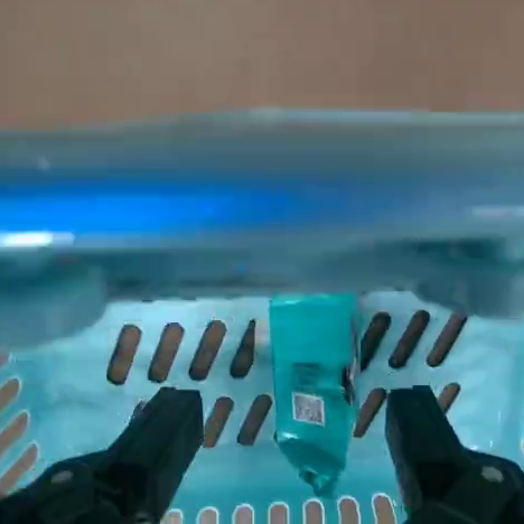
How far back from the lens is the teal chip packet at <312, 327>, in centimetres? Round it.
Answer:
18 centimetres
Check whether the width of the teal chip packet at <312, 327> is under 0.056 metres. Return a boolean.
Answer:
True
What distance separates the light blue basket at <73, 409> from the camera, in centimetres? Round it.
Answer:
23 centimetres
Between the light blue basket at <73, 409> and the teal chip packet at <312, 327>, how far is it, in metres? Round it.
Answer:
0.15 metres
